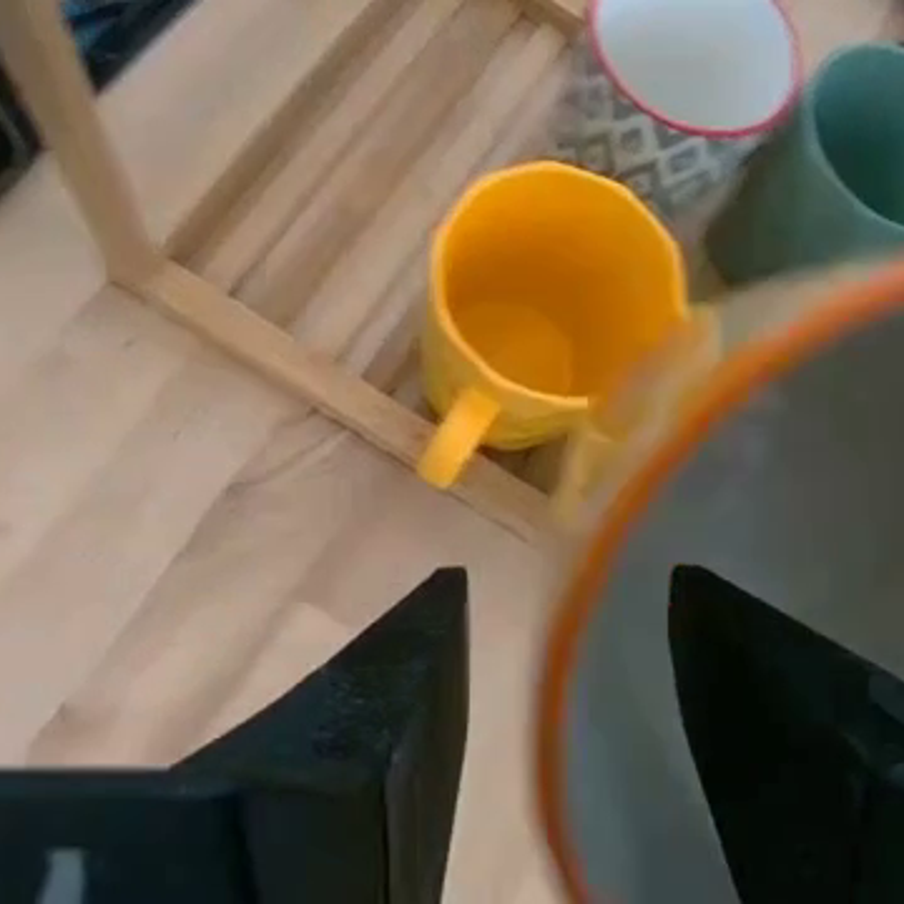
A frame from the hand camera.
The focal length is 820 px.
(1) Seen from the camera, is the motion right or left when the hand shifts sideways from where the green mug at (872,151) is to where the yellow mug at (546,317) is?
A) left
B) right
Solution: A
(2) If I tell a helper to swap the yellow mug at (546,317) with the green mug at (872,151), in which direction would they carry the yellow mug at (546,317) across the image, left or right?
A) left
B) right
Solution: B
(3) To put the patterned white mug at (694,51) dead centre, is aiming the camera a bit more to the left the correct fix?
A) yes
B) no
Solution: B
